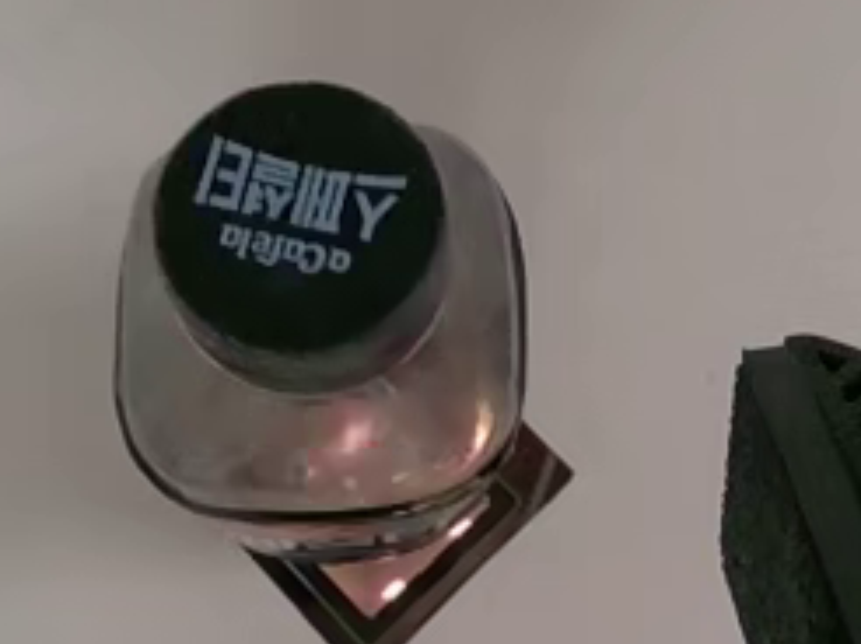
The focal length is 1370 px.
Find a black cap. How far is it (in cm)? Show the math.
Location: (299, 201)
Endpoints: (248, 91), (349, 345)
Apparent size = √((349 - 248)² + (345 - 91)²) = 273 px
Real size ≈ 3.9 cm
Depth = focal length · real size / apparent size = 1370 · 3.9 / 273 = 19.6 cm
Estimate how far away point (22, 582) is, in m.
0.325
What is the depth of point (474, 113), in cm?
36.2
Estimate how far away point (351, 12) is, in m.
0.370
